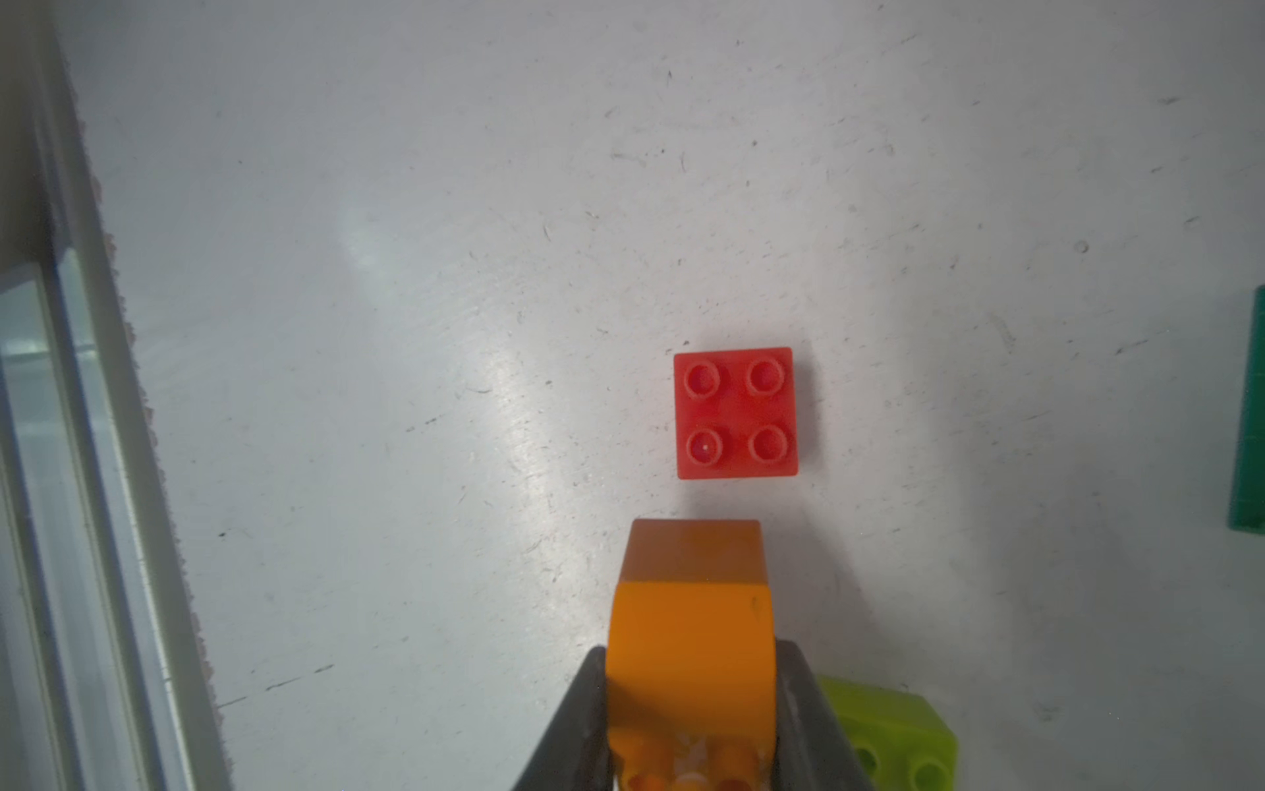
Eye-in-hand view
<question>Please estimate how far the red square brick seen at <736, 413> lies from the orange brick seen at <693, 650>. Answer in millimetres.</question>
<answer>I get 55mm.</answer>
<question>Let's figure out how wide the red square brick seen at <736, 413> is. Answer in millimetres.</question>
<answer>31mm or so.</answer>
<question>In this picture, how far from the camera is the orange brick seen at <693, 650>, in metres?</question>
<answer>Depth: 0.078m.</answer>
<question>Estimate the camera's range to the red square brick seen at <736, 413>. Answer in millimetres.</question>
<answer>Around 114mm.</answer>
